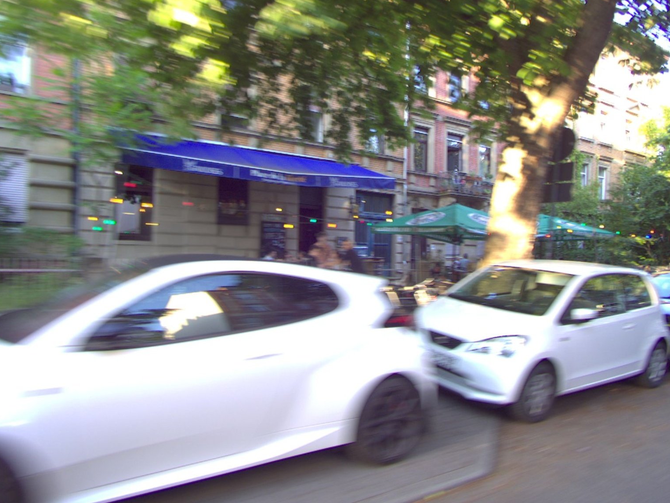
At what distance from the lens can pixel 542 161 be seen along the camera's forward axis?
7.06m

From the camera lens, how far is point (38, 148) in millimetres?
11656

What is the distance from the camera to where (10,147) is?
11.4 m

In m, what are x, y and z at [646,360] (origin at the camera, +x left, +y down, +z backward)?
(-3.96, 1.34, -5.69)

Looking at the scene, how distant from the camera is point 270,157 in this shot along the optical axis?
14.4 m

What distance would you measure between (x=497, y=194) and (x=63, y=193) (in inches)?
451

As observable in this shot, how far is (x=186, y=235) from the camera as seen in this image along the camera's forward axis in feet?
45.5

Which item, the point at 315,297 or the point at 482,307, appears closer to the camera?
the point at 315,297

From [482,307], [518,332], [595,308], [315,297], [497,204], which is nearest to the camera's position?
[315,297]

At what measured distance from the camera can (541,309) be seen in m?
4.58

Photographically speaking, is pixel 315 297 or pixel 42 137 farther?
pixel 42 137

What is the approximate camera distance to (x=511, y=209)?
7014 mm

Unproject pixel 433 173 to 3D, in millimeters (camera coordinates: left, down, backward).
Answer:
(-4516, -3422, -20108)

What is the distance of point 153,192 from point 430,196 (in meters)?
12.0

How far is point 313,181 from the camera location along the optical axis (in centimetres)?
1355

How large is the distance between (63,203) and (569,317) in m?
12.6

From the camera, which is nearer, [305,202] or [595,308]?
[595,308]

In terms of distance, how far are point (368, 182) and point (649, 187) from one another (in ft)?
37.5

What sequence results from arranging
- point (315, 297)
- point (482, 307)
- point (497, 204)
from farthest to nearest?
point (497, 204) → point (482, 307) → point (315, 297)

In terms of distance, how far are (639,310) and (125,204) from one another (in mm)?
14137

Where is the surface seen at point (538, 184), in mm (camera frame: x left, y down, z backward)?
(-3280, -1041, -7155)

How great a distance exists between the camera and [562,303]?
4641 millimetres

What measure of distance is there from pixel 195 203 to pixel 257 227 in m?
2.52
